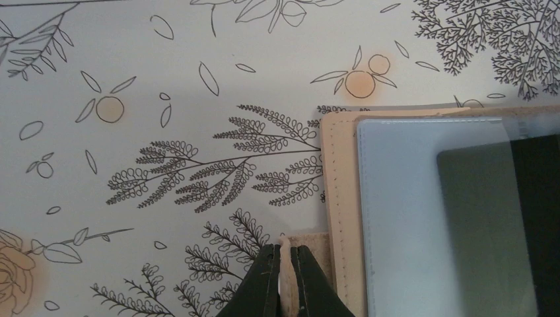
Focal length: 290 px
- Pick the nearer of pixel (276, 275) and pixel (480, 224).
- pixel (276, 275)
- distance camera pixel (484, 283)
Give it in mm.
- 99 mm
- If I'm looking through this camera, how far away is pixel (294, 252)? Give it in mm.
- 97 mm
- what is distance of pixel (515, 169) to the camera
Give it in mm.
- 105 mm
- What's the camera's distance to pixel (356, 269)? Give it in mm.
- 98 mm
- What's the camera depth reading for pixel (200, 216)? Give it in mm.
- 97 mm
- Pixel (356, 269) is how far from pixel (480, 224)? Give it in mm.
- 48 mm
